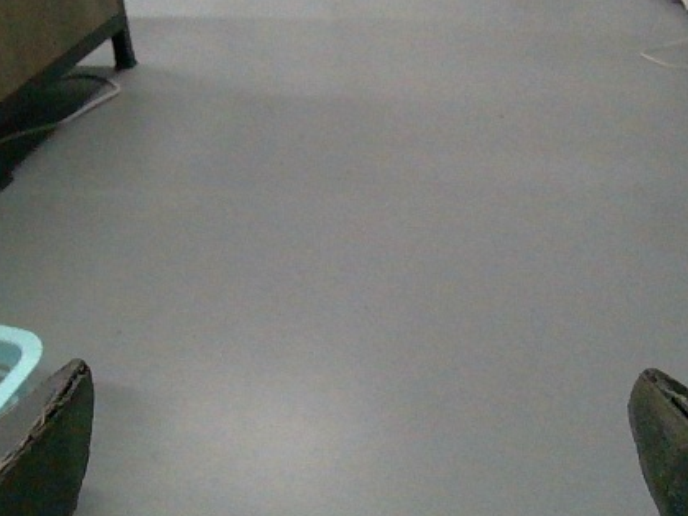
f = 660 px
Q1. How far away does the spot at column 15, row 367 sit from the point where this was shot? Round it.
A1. About 21 inches

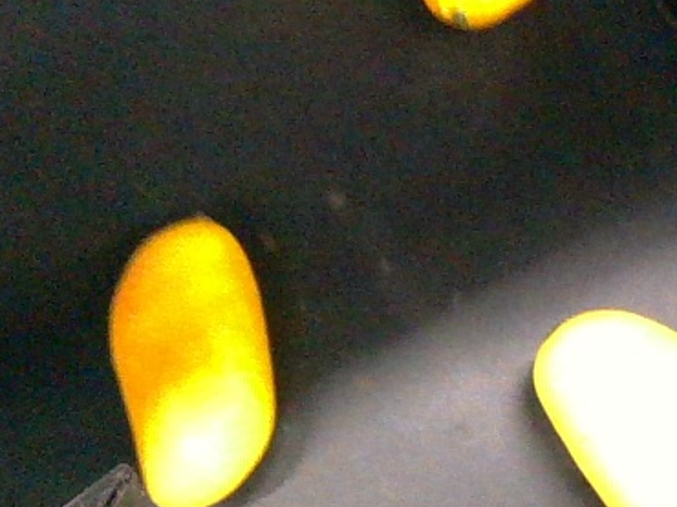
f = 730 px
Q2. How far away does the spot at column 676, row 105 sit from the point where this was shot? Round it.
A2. About 14 inches

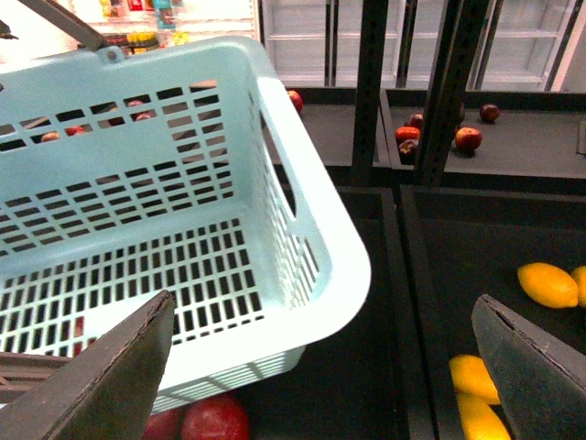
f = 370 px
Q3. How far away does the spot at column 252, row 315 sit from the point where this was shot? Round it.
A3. About 15 inches

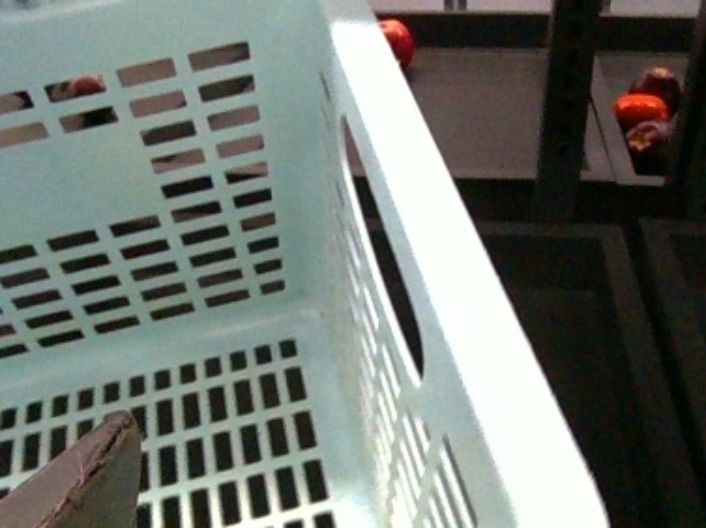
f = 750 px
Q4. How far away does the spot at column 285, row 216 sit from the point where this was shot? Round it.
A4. About 14 inches

